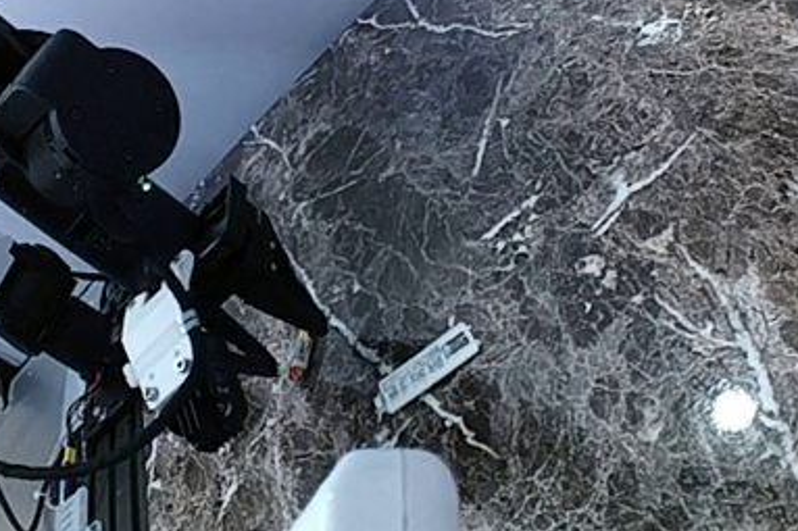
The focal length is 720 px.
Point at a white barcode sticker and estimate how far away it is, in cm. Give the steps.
Position in the image: (453, 346)
Edges: (378, 404), (472, 335)
Size in pixels = sqrt((472 - 378)**2 + (404 - 335)**2) = 117 px
Real size ~ 6.1 cm
Distance = focal length * real size / size in pixels = 720 * 6.1 / 117 = 37.5 cm
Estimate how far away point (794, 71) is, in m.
0.292
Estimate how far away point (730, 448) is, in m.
0.220
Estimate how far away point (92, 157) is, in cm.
27.0
